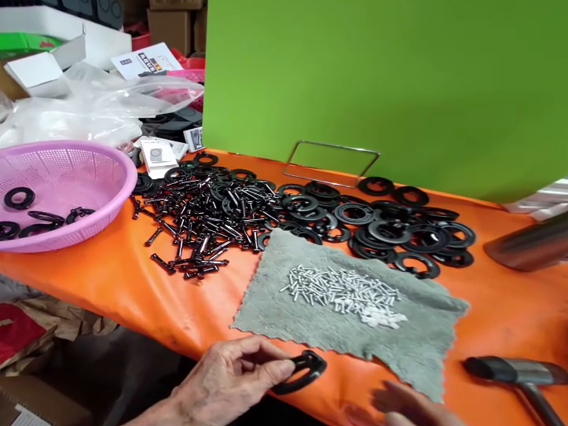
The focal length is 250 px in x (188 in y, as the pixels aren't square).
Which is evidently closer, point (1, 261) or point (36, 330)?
point (1, 261)

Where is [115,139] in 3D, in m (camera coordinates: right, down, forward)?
(-0.362, -0.228, 0.485)

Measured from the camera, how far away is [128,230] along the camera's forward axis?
0.36 m

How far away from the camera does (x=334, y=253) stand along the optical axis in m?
0.42

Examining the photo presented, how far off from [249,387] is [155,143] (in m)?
0.56

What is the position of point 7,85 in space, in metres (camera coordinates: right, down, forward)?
(-0.617, -0.414, 0.423)

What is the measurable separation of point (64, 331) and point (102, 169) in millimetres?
575

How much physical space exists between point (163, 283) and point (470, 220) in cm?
54.3

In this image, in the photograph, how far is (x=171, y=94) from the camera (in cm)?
61.7

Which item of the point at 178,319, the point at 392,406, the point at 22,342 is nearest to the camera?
the point at 392,406

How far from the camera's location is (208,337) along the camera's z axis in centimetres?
26.9

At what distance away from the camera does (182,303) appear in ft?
0.94

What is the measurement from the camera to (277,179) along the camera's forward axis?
1.814 feet

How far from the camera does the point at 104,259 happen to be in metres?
0.30

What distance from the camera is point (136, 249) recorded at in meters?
0.33

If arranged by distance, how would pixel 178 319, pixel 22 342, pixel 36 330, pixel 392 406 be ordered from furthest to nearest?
1. pixel 36 330
2. pixel 22 342
3. pixel 178 319
4. pixel 392 406

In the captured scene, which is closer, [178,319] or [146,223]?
[178,319]

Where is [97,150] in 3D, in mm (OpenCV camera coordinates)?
(-308, -150, 357)

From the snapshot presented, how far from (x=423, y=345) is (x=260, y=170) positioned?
44.3 cm

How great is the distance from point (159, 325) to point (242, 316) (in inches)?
4.22

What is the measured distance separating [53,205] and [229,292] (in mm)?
400

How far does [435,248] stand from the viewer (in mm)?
481

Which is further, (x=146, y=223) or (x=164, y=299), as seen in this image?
(x=146, y=223)
